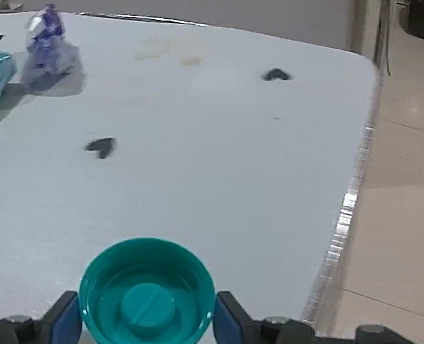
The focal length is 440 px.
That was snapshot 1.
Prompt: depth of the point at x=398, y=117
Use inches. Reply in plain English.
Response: Close to 63.4 inches.

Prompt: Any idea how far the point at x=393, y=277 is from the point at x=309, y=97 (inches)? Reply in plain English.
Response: Just about 34.8 inches.

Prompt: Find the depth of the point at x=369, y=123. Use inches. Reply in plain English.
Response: Roughly 15.0 inches.

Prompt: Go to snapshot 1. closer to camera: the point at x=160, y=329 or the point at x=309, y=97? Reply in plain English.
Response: The nearer one is the point at x=160, y=329.

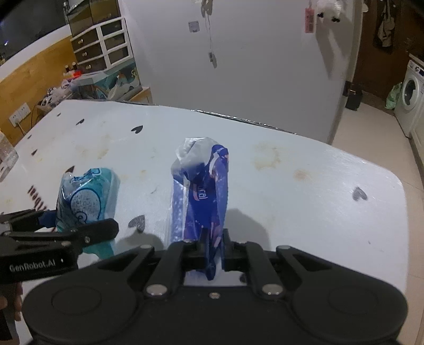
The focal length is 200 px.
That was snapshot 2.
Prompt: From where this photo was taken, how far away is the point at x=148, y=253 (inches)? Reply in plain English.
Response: It's roughly 3.2 inches from the lens.

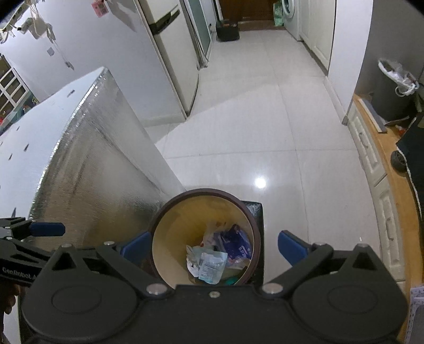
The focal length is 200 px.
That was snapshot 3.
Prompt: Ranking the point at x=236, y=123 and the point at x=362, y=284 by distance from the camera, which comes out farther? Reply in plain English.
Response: The point at x=236, y=123 is further away.

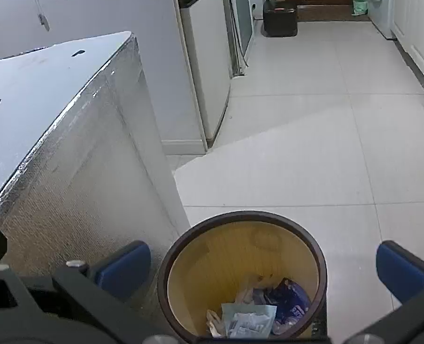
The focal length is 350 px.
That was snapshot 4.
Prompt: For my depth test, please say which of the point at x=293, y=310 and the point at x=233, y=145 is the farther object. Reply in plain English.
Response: That would be the point at x=233, y=145.

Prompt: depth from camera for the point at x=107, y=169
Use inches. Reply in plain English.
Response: About 21.4 inches from the camera.

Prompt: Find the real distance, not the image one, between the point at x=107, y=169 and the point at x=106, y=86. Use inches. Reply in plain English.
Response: Around 5.3 inches.

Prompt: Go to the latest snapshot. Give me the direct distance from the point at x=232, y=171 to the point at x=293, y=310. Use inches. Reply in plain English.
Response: That's roughly 35.5 inches.

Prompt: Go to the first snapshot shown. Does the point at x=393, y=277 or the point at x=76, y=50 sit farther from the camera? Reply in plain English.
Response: My answer is the point at x=393, y=277.

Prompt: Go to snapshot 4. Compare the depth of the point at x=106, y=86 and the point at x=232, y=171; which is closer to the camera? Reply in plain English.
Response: The point at x=106, y=86 is closer to the camera.

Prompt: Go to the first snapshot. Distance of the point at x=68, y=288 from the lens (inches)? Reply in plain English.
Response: That's 10.6 inches.

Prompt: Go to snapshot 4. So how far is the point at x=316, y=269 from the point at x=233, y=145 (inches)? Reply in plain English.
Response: Just about 43.6 inches.

